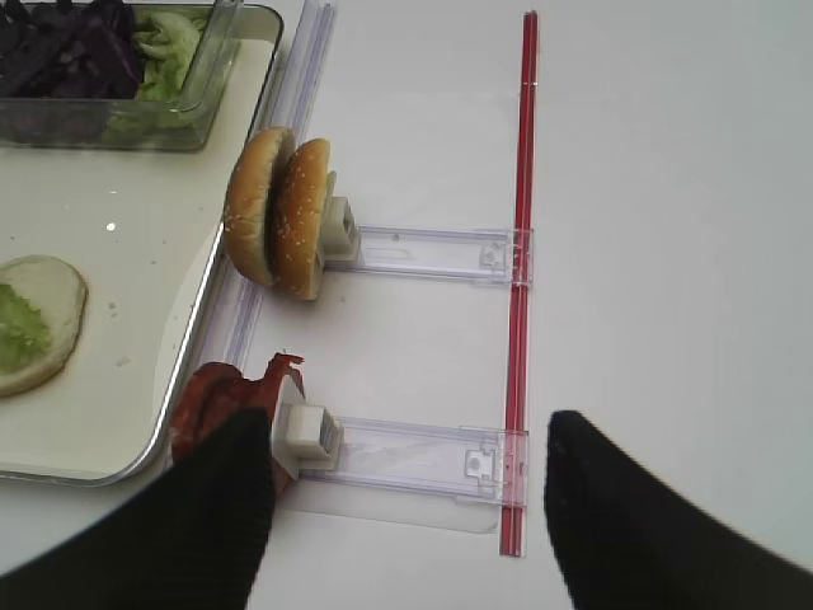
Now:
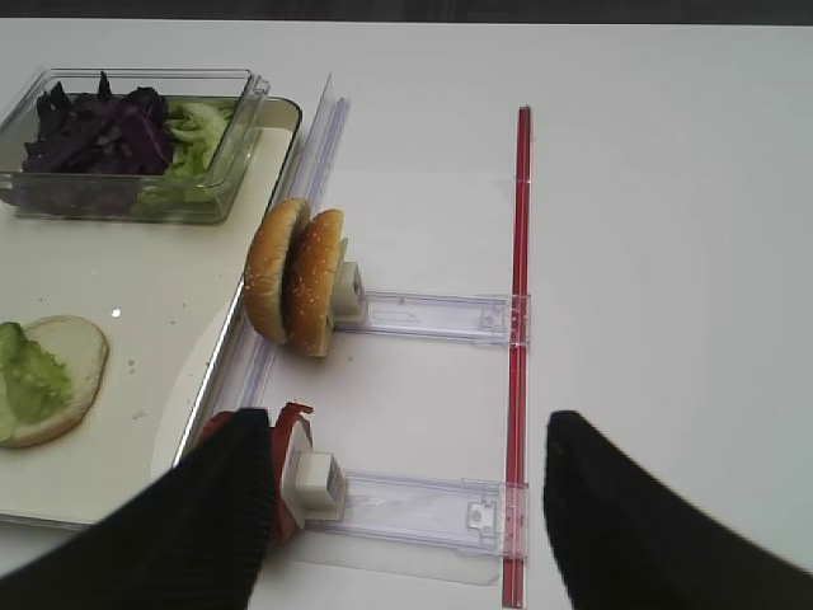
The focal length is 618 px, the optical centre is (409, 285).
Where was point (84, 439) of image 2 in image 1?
[67, 386]
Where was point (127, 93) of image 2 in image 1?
[89, 2]
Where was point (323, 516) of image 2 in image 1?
[317, 466]
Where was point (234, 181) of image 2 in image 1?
[211, 103]
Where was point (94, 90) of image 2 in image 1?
[52, 1]
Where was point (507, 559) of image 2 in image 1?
[506, 508]
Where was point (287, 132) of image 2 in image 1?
[268, 45]
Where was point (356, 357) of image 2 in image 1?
[348, 298]
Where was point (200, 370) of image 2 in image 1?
[184, 313]
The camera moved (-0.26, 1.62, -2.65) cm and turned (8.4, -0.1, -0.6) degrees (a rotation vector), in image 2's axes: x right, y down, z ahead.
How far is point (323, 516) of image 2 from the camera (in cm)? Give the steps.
In image 1: (317, 466)
Lens distortion: small
With the camera's turn undone = (317, 466) rotated by (-8.4, 0.1, 0.6) degrees = (310, 568)
Disparity in y = 568 − 516 = 52 px
Pixels from centre = 568 − 285 = 283 px
Depth = (focal length × move down − pixels from centre × move ahead) / disparity = (618 × 1.62 − 283 × (-2.65)) / 52 = (1001.16 − (-749.95)) / 52 = 1751.11 / 52 = 33.7 cm
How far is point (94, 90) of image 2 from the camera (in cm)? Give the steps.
In image 1: (52, 1)
Lens distortion: small
With the camera's turn undone = (52, 1) rotated by (-8.4, 0.1, 0.6) degrees = (75, 101)
Disparity in x = 75 − 94 = -19 px
Pixels from centre = 75 − 409 = -334 px
Depth = (focal length × move right − pixels from centre × move ahead) / disparity = (618 × (-0.26) − (-334) × (-2.65)) / (-19) = (-160.68 − 885.1) / (-19) = -1045.78 / (-19) = 55.0 cm
